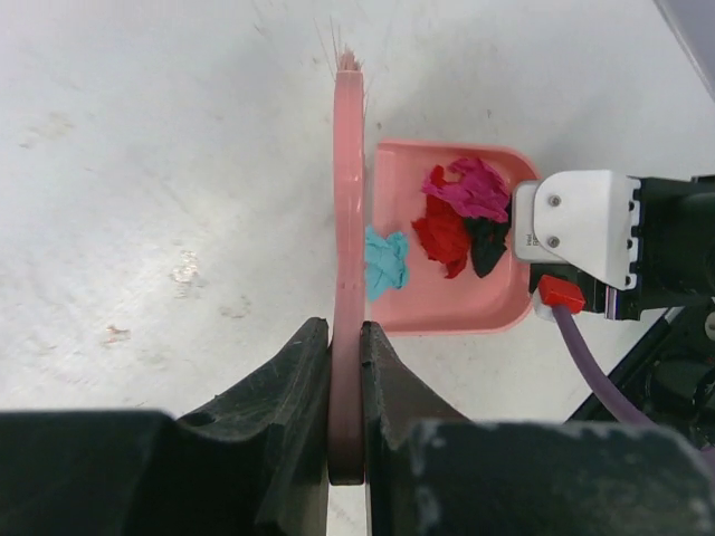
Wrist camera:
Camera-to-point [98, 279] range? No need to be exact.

Around 37 cm.

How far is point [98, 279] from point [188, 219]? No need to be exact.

roughly 8 cm

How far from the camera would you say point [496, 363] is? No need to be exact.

46 cm.

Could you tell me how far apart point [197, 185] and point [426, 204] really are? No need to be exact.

roughly 18 cm

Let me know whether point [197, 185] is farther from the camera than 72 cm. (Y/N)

N

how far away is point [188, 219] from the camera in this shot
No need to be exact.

That's 38 cm.

